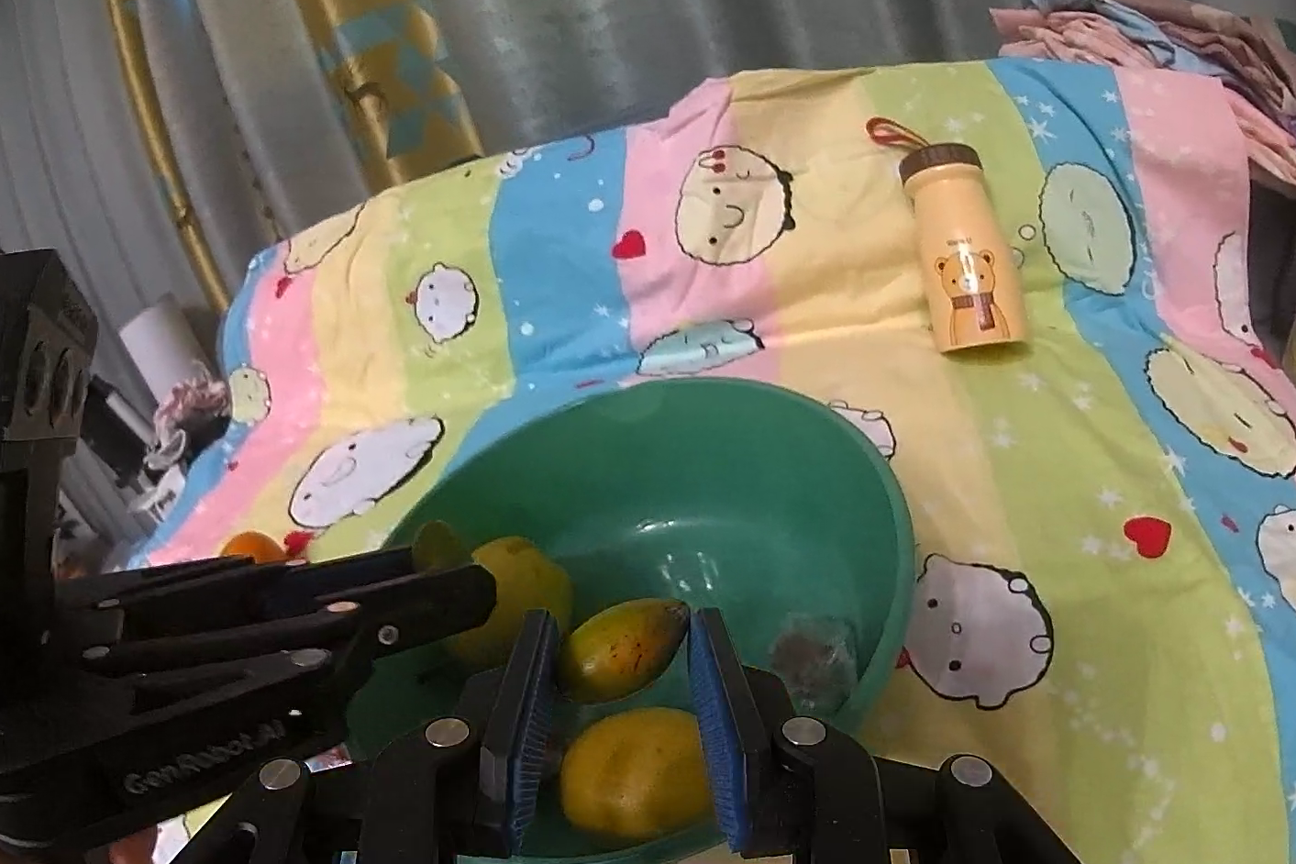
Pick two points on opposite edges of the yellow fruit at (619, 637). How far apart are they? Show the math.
Real span: about 1.8 cm
Endpoints: (604, 610), (645, 685)
Span in pixels = sqrt((645 - 604)^2 + (685 - 610)^2) = 85 px
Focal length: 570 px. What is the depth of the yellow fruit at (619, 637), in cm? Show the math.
Depth = focal length * real span / span in pixels = 570 * 1.8 / 85 = 12.1 cm
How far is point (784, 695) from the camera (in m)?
0.091
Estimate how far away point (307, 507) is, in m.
0.444
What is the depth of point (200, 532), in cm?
47.6
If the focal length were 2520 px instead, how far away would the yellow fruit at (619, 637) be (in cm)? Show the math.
Depth = focal length * real span / span in pixels = 2520 * 1.8 / 85 = 53.4 cm
